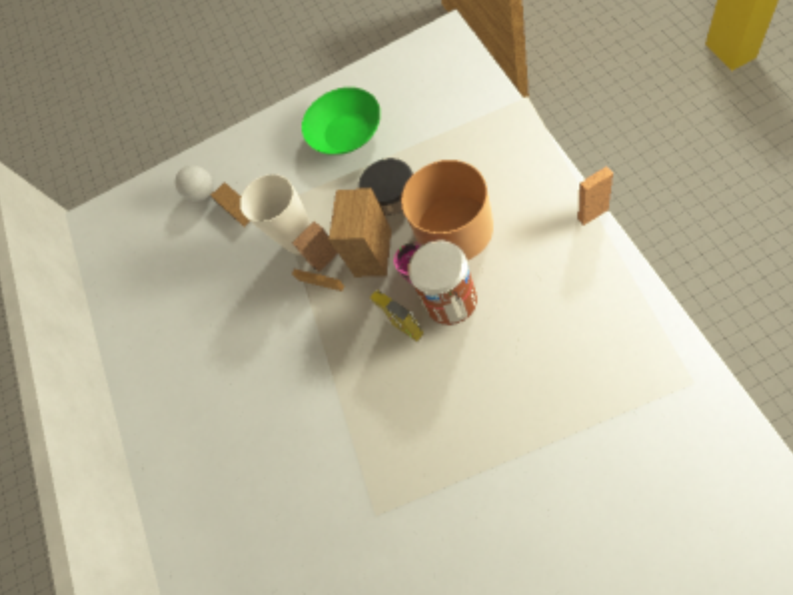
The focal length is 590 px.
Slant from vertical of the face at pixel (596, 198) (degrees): 0
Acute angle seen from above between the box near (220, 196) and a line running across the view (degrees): 45
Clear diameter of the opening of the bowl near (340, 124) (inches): 5.1
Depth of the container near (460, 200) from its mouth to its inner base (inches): 3.3
